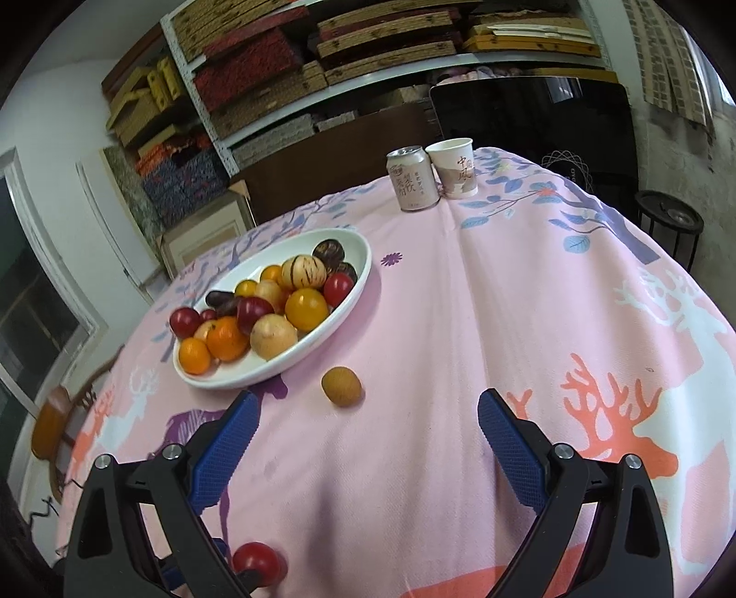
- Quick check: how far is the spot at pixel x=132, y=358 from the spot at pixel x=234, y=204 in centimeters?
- 94.4 cm
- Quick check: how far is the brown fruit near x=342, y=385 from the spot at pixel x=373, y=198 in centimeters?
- 40.2 cm
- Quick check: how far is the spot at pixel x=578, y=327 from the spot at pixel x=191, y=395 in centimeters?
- 36.7 cm
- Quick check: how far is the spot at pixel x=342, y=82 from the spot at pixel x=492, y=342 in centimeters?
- 115.3 cm
